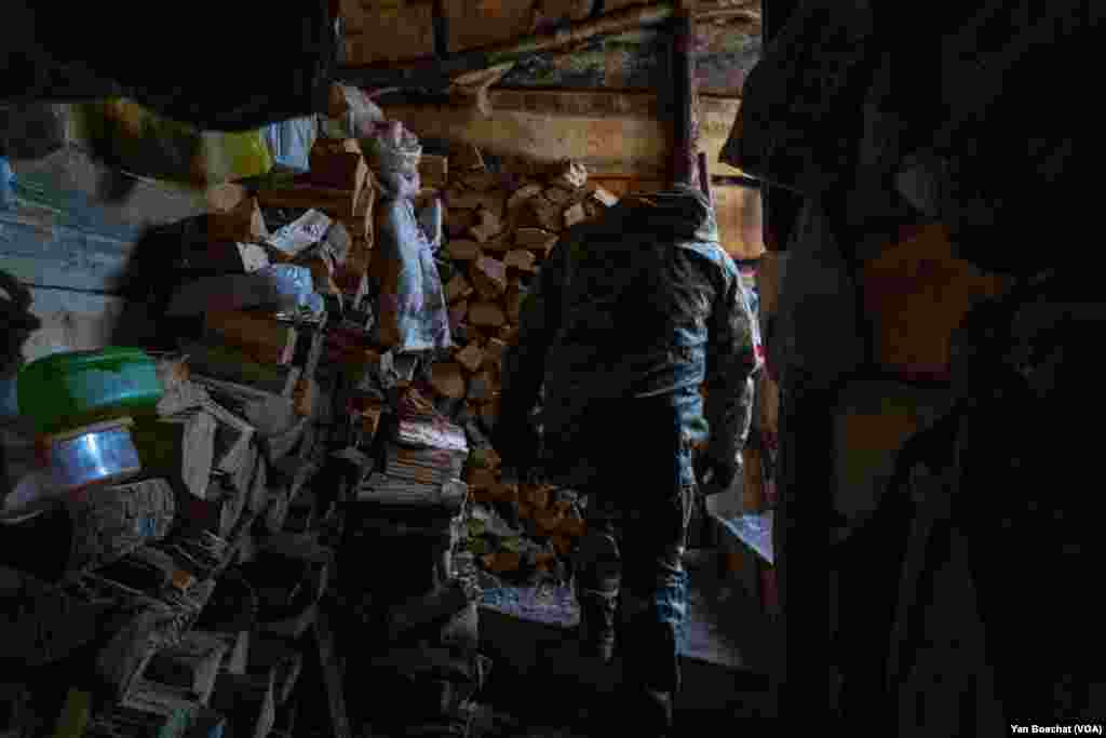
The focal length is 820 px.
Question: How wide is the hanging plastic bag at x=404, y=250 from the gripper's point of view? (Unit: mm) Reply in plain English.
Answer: Side to side, the width of the hanging plastic bag at x=404, y=250 is about 197 millimetres.

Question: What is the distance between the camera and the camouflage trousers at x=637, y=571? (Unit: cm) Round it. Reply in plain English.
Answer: The depth of the camouflage trousers at x=637, y=571 is 233 centimetres.

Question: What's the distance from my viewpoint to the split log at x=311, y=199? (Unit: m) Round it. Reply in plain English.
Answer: The camera is separated from the split log at x=311, y=199 by 2.38 metres.

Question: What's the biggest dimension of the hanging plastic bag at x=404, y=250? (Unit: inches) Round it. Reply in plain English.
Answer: The span of the hanging plastic bag at x=404, y=250 along its longest direction is 30 inches.

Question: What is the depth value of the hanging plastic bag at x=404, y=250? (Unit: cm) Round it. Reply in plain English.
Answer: The hanging plastic bag at x=404, y=250 appears at a camera distance of 273 centimetres.

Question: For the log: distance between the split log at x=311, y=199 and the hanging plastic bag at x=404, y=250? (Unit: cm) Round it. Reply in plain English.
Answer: The Euclidean distance from the split log at x=311, y=199 to the hanging plastic bag at x=404, y=250 measures 42 centimetres.

